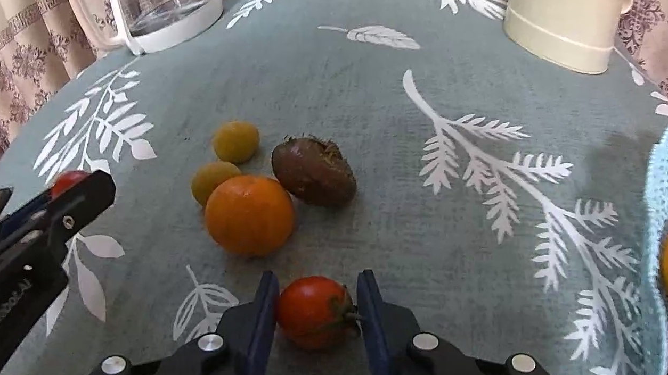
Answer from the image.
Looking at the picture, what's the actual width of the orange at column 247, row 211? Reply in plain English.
That'd be about 4.0 cm.

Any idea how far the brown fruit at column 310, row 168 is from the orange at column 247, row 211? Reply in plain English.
It's about 3.4 cm.

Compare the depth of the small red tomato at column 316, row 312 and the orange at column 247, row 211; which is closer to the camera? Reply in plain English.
The small red tomato, it seems.

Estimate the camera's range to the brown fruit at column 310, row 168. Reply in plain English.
Looks like 14.6 cm.

